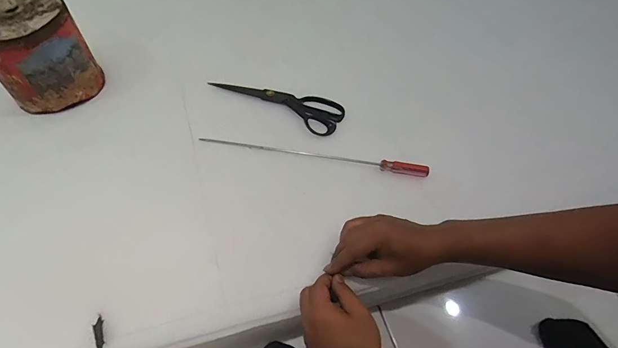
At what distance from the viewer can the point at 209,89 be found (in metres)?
0.65

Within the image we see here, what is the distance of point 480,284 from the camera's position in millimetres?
613

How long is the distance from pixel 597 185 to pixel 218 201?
0.59 m

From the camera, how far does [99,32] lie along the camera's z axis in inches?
25.99

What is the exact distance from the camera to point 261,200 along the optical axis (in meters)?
0.52

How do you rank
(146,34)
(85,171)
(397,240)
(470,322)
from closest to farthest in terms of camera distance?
1. (397,240)
2. (85,171)
3. (470,322)
4. (146,34)

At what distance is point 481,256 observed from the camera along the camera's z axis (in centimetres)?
41.8

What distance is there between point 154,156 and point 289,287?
0.29 metres

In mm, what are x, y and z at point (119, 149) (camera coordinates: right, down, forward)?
(-299, -39, 560)

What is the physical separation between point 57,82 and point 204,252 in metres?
0.37

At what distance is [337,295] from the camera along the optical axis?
43.7cm

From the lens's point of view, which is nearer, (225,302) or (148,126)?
(225,302)

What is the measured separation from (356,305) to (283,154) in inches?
9.84

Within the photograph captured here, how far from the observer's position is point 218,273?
46.2 centimetres

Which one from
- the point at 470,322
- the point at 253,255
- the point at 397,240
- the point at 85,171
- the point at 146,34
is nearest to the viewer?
the point at 397,240

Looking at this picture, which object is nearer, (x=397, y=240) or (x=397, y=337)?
(x=397, y=240)

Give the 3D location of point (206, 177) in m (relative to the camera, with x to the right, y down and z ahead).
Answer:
(-0.151, 0.006, 0.526)

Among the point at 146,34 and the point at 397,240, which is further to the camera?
the point at 146,34

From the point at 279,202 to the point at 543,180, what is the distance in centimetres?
43.1

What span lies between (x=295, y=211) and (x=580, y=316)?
0.49 metres

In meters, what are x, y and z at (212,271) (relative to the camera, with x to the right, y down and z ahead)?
(-0.126, 0.126, 0.464)

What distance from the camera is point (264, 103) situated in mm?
633

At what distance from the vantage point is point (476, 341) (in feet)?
1.89
